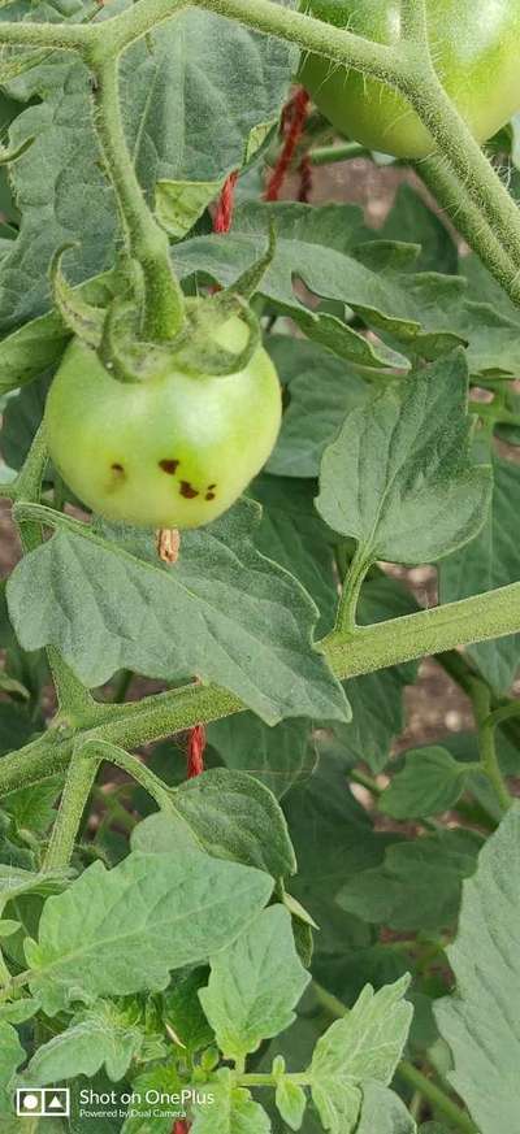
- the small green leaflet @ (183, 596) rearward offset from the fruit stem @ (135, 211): 2.6 in.
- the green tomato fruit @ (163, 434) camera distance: 12.9 in.
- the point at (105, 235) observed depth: 15.3 in.
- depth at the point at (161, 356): 12.9 in.
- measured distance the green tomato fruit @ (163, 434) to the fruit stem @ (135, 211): 1.4 in.
